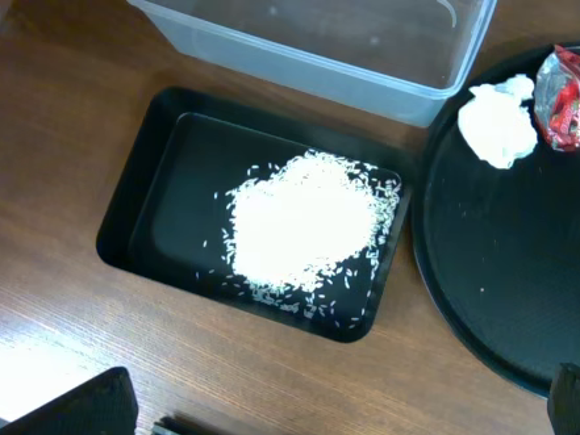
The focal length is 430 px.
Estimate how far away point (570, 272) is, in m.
0.417
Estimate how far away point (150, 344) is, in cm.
41.5
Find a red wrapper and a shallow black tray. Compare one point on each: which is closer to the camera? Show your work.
Red wrapper: at (562, 87), depth ≈ 40.4 cm
Shallow black tray: at (208, 137), depth ≈ 44.8 cm
Depths: 40.4 < 44.8
Closer: red wrapper
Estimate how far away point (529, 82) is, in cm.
42.4
